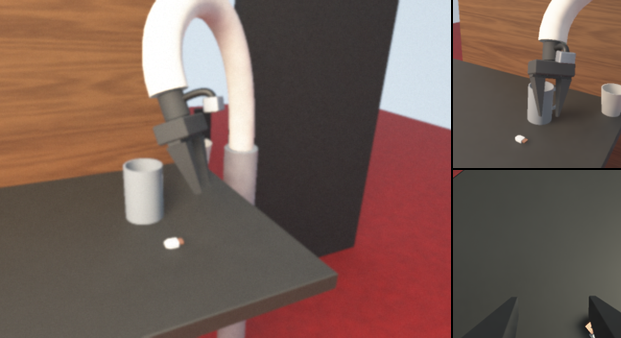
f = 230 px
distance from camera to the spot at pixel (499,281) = 203mm.
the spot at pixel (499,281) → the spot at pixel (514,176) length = 102mm.
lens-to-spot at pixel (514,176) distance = 221mm.
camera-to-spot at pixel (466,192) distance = 212mm.
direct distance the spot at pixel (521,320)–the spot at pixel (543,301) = 25mm.
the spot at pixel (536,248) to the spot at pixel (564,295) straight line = 50mm.
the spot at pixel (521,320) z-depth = 200mm.
